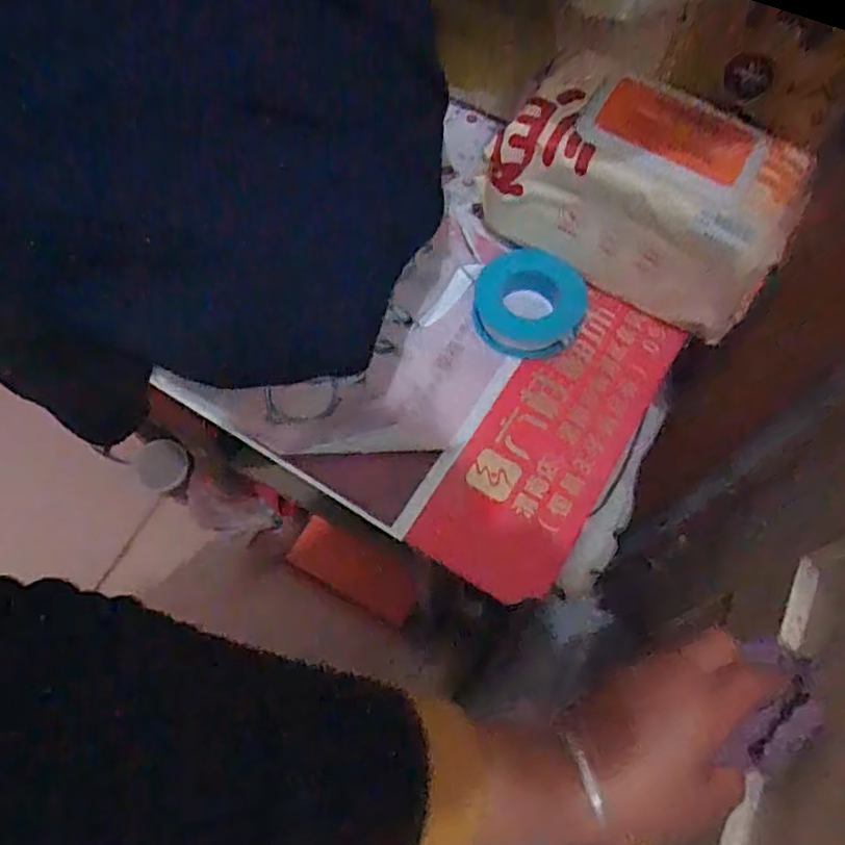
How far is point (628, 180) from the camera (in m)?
0.344
